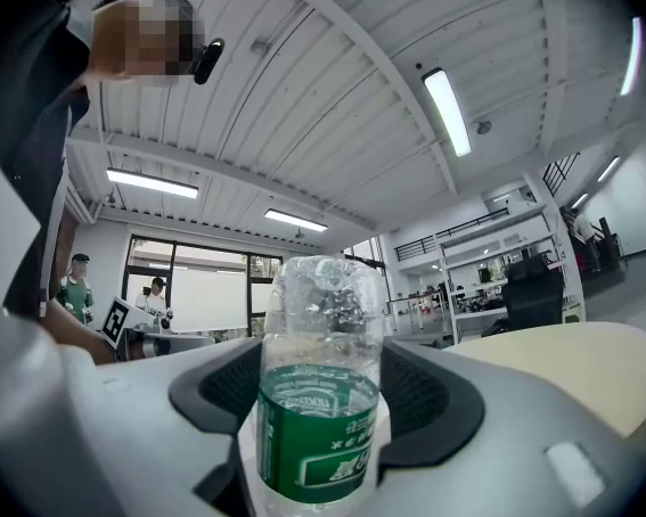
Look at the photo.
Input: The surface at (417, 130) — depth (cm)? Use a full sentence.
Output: The surface at (417, 130) has a depth from the camera of 163.4 centimetres.
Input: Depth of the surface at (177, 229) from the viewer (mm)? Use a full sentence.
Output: The z-distance from the camera to the surface at (177, 229) is 2765 millimetres.
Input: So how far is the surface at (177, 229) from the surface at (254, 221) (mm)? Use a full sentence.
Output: distance from the surface at (177, 229) to the surface at (254, 221) is roughly 1584 millimetres
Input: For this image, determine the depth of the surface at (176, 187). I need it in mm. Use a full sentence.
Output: The range from the camera to the surface at (176, 187) is 1594 millimetres.
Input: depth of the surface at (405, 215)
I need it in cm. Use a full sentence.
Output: The surface at (405, 215) appears at a camera distance of 345.4 centimetres.
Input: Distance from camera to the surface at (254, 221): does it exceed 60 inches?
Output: yes
